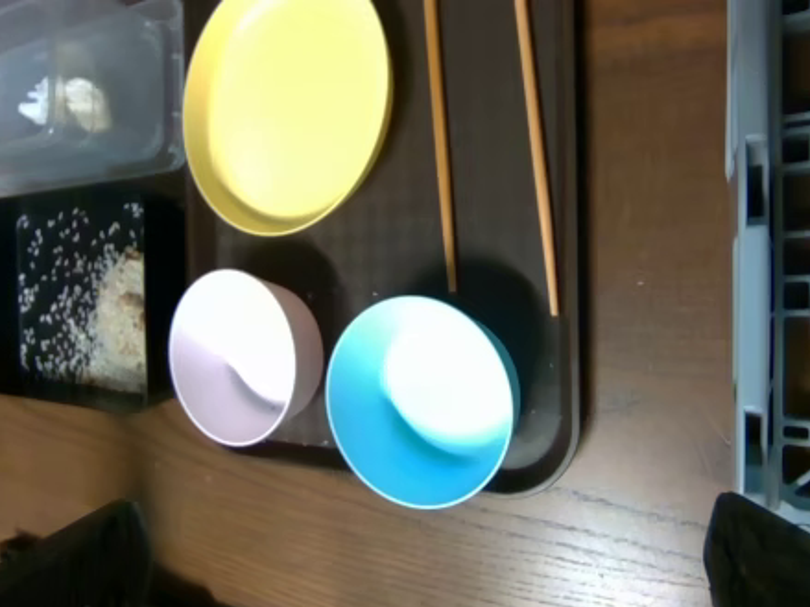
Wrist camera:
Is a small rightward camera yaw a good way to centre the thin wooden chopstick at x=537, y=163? Yes
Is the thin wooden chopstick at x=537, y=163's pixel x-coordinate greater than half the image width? Yes
